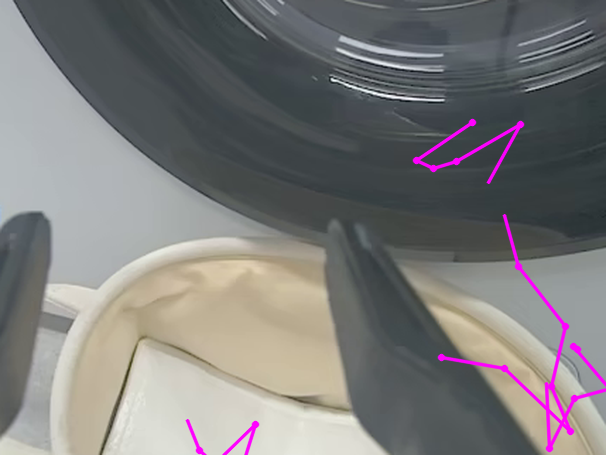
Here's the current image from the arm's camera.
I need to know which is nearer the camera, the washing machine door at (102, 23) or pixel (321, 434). washing machine door at (102, 23)
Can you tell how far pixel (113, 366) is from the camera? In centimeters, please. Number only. 45.7
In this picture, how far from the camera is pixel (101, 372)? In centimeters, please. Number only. 43.0
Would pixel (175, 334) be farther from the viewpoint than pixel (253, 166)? yes
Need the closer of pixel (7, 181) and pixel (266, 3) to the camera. pixel (266, 3)
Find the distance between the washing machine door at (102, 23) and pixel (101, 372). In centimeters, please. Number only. 21.3
